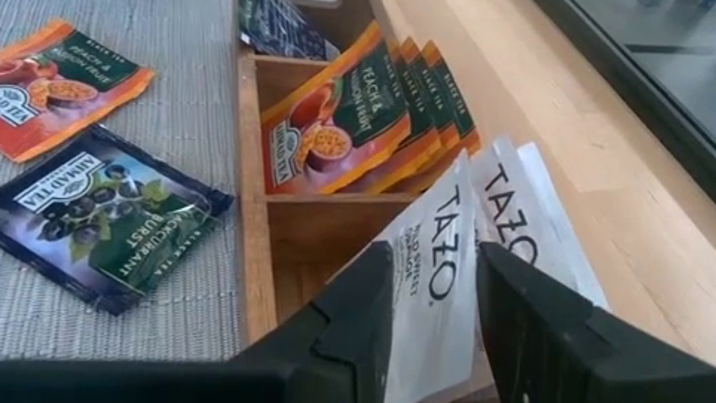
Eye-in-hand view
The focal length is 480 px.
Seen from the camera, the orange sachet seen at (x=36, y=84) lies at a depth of 22.8cm.
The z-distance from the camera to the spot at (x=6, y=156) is 20.2cm.
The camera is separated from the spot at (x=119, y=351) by 16.4cm.
